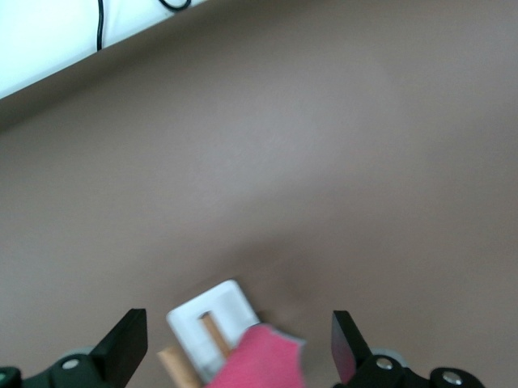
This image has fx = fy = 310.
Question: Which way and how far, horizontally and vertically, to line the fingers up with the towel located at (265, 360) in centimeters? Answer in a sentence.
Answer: Slide 1.4 cm to the right and 15.0 cm down.

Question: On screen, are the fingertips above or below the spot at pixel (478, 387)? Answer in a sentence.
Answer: The fingertips appear above the spot at pixel (478, 387) in the image.

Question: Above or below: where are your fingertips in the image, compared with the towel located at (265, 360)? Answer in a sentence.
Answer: In the image, the fingertips are above the towel located at (265, 360).

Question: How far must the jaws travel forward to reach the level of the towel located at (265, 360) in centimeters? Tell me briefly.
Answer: Around 19.7 cm forward.

